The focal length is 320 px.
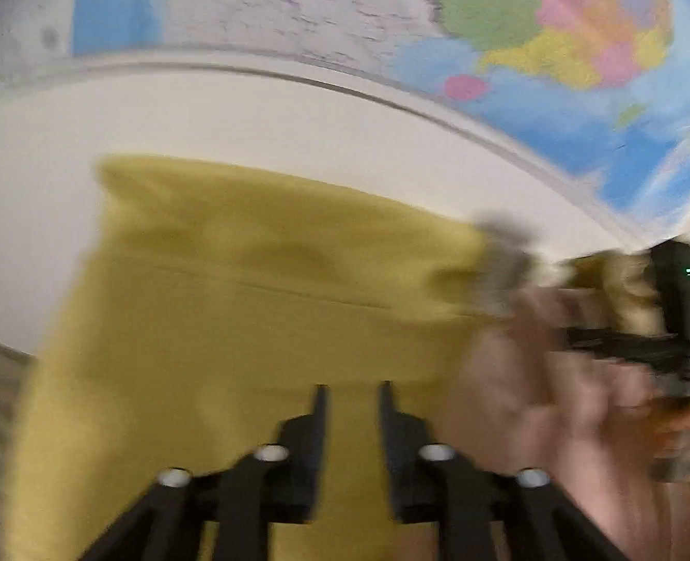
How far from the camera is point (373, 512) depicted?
0.175m

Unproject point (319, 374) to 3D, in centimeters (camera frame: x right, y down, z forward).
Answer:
(-1.9, 7.1, 23.2)

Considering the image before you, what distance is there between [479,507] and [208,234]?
0.293 meters

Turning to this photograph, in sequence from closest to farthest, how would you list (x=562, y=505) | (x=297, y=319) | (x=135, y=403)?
1. (x=562, y=505)
2. (x=135, y=403)
3. (x=297, y=319)

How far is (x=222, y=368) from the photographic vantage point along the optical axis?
0.701ft

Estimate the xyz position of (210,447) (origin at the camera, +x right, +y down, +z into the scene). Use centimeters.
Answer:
(-9.1, 10.9, 17.7)

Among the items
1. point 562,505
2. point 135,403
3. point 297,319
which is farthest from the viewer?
point 297,319

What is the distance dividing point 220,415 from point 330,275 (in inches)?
6.10

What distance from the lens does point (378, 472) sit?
0.639ft

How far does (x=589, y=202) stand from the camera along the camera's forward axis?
0.300 metres

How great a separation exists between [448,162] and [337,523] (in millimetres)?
326

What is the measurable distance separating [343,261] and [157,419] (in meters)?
0.210

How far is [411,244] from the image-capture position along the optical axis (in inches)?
12.63

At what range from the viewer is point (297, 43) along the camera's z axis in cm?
21.1

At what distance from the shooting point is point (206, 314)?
0.235 meters

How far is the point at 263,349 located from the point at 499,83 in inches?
12.11

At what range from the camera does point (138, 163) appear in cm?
27.0

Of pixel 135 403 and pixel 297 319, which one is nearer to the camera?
pixel 135 403

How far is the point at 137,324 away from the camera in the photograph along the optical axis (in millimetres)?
210

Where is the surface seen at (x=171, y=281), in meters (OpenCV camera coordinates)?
(-0.148, -0.002, 0.242)

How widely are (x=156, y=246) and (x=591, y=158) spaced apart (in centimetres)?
46.2

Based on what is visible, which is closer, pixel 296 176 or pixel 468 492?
pixel 468 492
